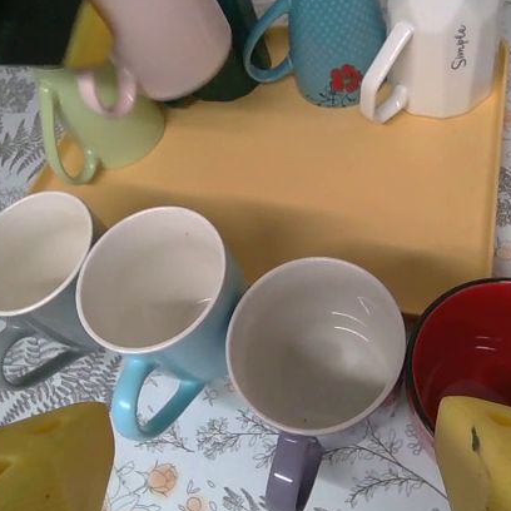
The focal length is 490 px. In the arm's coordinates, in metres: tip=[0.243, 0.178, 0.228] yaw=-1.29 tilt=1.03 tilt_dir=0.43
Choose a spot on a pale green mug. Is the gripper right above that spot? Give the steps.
Pale green mug: pixel (114, 127)
Where the gripper would land: (363, 503)
Error right in the picture ≈ -0.168 m
Error up in the picture ≈ 0.276 m
Picture right, in the arm's axes = (cos(yaw), sin(yaw)) = (cos(-1.29), sin(-1.29)) = (0.277, -0.961)
Picture up, in the arm's axes = (-sin(yaw), cos(yaw)) = (0.961, 0.277)
Move = error right × picture right + error up × picture up = -0.168 × (0.277, -0.961) + 0.276 × (0.961, 0.277) = (0.219, 0.238) m
Target = tip + move = (0.243, 0.178) + (0.219, 0.238) = (0.462, 0.416) m
Distance to move = √(0.219² + 0.238²) = 0.323 m
Lined up (within 0.02 m)? 0.323 ≥ 0.02, so no
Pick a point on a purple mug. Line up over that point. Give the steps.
Purple mug: pixel (314, 343)
Where the gripper would land: (363, 503)
Error right in the picture ≈ -0.019 m
Error up in the picture ≈ 0.088 m
Picture right, in the arm's axes = (cos(yaw), sin(yaw)) = (cos(-1.29), sin(-1.29)) = (0.277, -0.961)
Picture up, in the arm's axes = (-sin(yaw), cos(yaw)) = (0.961, 0.277)
Move = error right × picture right + error up × picture up = -0.019 × (0.277, -0.961) + 0.088 × (0.961, 0.277) = (0.079, 0.043) m
Target = tip + move = (0.243, 0.178) + (0.079, 0.043) = (0.322, 0.221) m
Distance to move = √(0.079² + 0.043²) = 0.090 m
Already lined up (within 0.02 m)? 0.090 ≥ 0.02, so no
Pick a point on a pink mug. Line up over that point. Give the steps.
Pink mug: pixel (162, 14)
Where the gripper would land: (363, 503)
Error right in the picture ≈ -0.074 m
Error up in the picture ≈ 0.240 m
Picture right, in the arm's axes = (cos(yaw), sin(yaw)) = (cos(-1.29), sin(-1.29)) = (0.277, -0.961)
Picture up, in the arm's axes = (-sin(yaw), cos(yaw)) = (0.961, 0.277)
Move = error right × picture right + error up × picture up = -0.074 × (0.277, -0.961) + 0.240 × (0.961, 0.277) = (0.210, 0.138) m
Target = tip + move = (0.243, 0.178) + (0.210, 0.138) = (0.453, 0.316) m
Distance to move = √(0.210² + 0.138²) = 0.251 m
Already lined up (within 0.02 m)? 0.251 ≥ 0.02, so no
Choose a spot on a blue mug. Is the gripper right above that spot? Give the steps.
Blue mug: pixel (333, 25)
Where the gripper would land: (363, 503)
Error right in the picture ≈ 0.020 m (as if seen from straight overhead; perspective puts the point's pixel left of the landing spot)
Error up in the picture ≈ 0.301 m
Picture right, in the arm's axes = (cos(yaw), sin(yaw)) = (cos(-1.29), sin(-1.29)) = (0.277, -0.961)
Picture up, in the arm's axes = (-sin(yaw), cos(yaw)) = (0.961, 0.277)
Move = error right × picture right + error up × picture up = 0.020 × (0.277, -0.961) + 0.301 × (0.961, 0.277) = (0.295, 0.064) m
Target = tip + move = (0.243, 0.178) + (0.295, 0.064) = (0.538, 0.242) m
Distance to move = √(0.295² + 0.064²) = 0.302 m
Lined up (within 0.02 m)? 0.302 ≥ 0.02, so no
